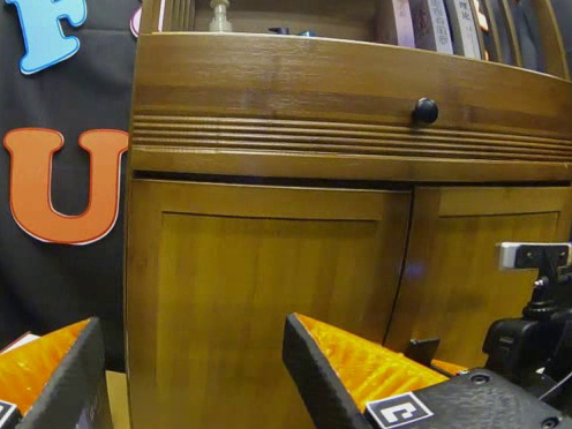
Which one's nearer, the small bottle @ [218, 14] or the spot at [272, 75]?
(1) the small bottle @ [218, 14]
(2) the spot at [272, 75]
2
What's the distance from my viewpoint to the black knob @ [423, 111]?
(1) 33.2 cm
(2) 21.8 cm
1
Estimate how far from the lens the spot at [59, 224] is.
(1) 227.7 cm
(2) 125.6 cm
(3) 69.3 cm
3
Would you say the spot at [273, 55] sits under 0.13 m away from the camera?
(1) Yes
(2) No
2
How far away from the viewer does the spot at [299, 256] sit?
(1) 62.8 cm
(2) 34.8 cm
2
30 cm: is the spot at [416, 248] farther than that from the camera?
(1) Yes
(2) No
1
